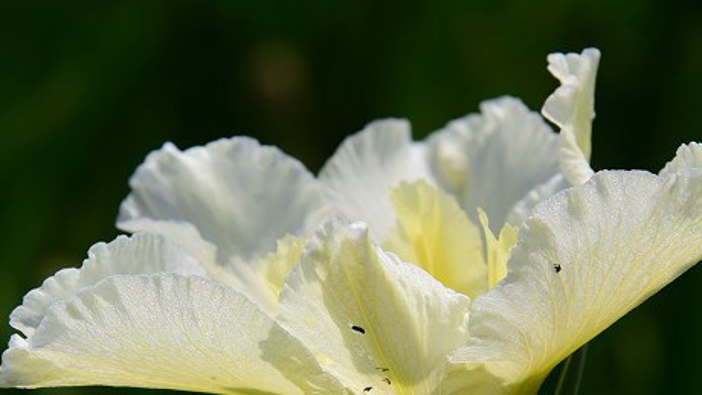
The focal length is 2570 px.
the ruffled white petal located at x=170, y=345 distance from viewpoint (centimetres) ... 36.6
